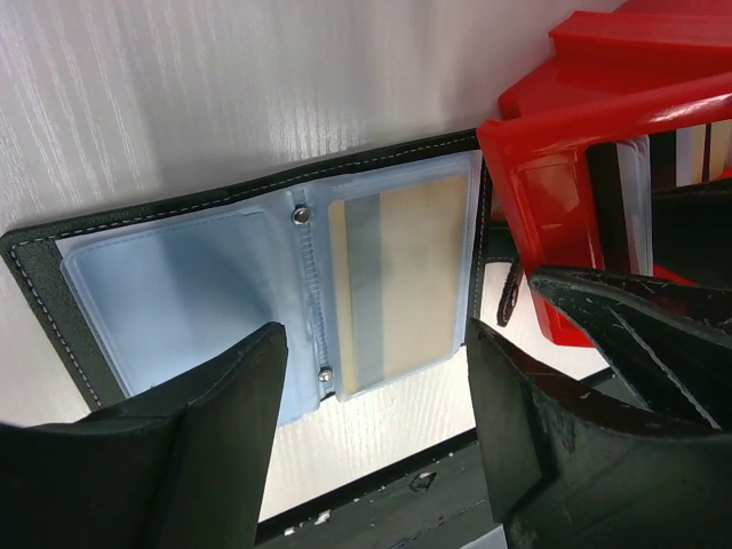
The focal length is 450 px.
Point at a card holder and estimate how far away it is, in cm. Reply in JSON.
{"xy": [357, 260], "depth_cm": 15.7}
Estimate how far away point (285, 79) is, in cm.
12.7
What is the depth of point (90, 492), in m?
0.054
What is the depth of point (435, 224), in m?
0.165
